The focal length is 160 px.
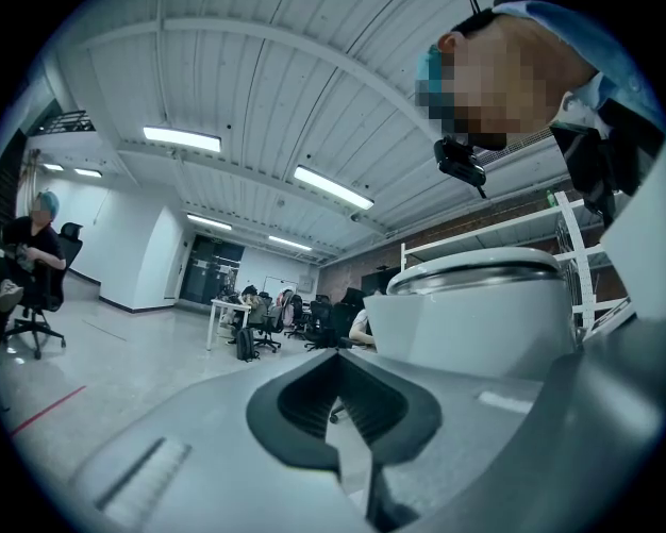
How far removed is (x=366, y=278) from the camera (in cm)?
318.2

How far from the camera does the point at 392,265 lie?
125.73 inches

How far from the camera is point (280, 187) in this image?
96.25 inches

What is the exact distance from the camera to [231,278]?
92.31 inches

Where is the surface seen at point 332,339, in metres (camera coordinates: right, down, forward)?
(-0.013, 1.239, 2.551)

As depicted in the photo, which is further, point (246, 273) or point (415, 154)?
point (246, 273)

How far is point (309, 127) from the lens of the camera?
60.70 inches

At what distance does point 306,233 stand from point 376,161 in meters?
2.862

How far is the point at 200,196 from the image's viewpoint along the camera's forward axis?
9.809 ft

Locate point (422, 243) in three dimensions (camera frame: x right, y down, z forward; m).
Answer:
(1.610, -0.427, 2.633)

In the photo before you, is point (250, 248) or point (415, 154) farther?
point (250, 248)

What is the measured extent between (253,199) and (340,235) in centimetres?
231.0

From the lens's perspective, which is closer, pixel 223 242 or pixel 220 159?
pixel 220 159

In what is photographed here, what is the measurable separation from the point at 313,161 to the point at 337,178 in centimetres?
46.2

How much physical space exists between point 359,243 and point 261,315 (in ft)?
10.415

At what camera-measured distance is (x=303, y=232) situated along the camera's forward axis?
435.4cm

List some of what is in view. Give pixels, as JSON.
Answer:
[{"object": "kettle", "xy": [481, 310]}]

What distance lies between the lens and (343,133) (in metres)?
1.591
